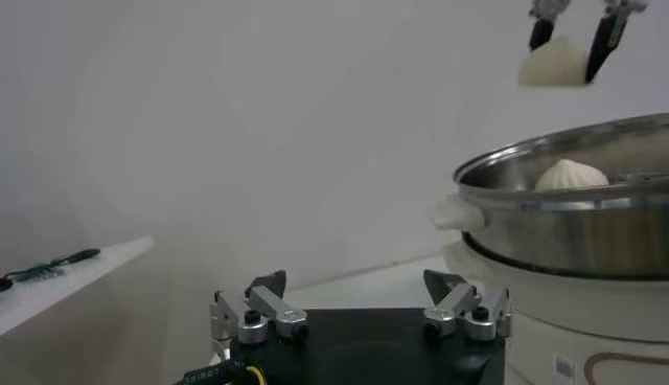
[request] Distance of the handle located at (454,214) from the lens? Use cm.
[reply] 34.6 centimeters.
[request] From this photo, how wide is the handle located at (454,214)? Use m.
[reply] 0.056 meters.
